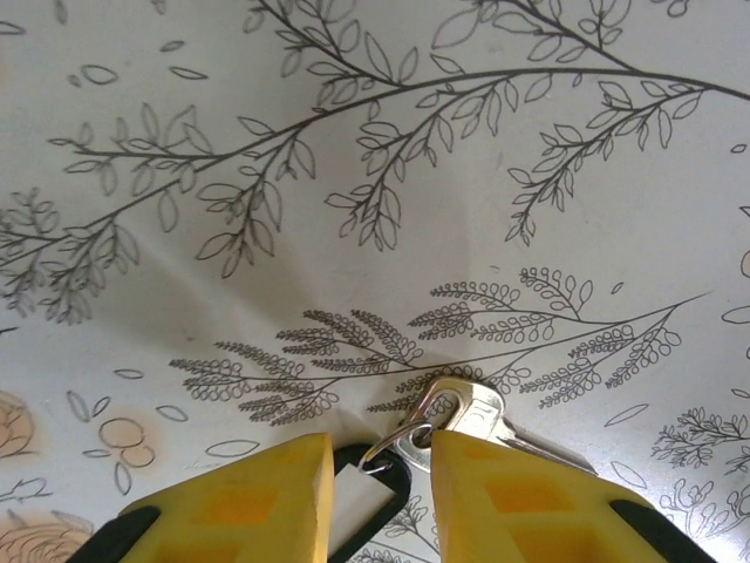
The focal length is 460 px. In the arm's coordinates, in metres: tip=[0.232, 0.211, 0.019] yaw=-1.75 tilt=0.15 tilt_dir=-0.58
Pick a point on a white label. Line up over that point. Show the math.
White label: at (360, 495)
Where the gripper would land: (381, 430)
Gap right in the picture ≈ -0.006 m
Gap up in the picture ≈ -0.018 m
Picture right, in the arm's axes = (cos(yaw), sin(yaw)) = (cos(-1.75), sin(-1.75)) = (-0.178, -0.984)
Picture up, in the arm's axes = (-sin(yaw), cos(yaw)) = (0.984, -0.178)
Move = gap right × picture right + gap up × picture up = -0.006 × (-0.178, -0.984) + (-0.018) × (0.984, -0.178) = (-0.017, 0.009) m
Goal = tip + move = (0.232, 0.211) + (-0.017, 0.009) = (0.215, 0.220) m
Distance to move = √((-0.017)² + 0.009²) = 0.019 m
Lined up to begin with (within 0.02 m)? 0.019 < 0.02, so yes
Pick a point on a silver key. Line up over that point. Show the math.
Silver key: at (477, 416)
Where the gripper would land: (381, 430)
Gap right in the picture ≈ 0.021 m
Gap up in the picture ≈ 0.002 m
Picture right, in the arm's axes = (cos(yaw), sin(yaw)) = (cos(-1.75), sin(-1.75)) = (-0.178, -0.984)
Picture up, in the arm's axes = (-sin(yaw), cos(yaw)) = (0.984, -0.178)
Move = gap right × picture right + gap up × picture up = 0.021 × (-0.178, -0.984) + 0.002 × (0.984, -0.178) = (-0.002, -0.021) m
Goal = tip + move = (0.232, 0.211) + (-0.002, -0.021) = (0.230, 0.190) m
Distance to move = √((-0.002)² + (-0.021)²) = 0.021 m
Lined up to begin with (within 0.02 m)? 0.021 ≥ 0.02, so no
